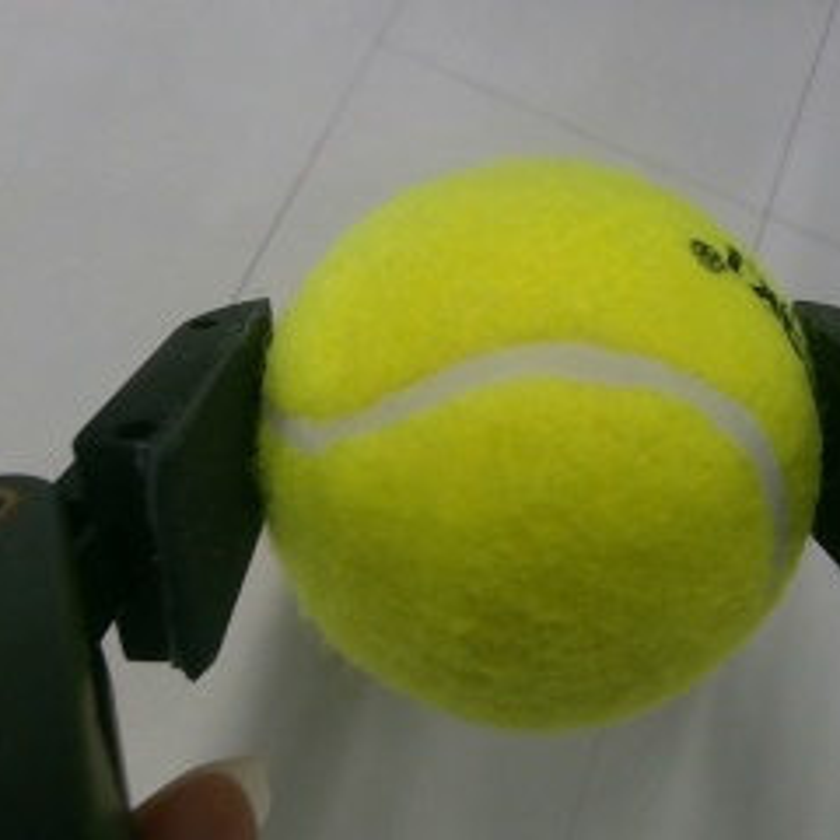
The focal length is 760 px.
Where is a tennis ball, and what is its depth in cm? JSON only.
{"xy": [537, 439], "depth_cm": 7.6}
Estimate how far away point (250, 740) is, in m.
0.12
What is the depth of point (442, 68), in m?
0.17
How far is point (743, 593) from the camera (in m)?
0.09
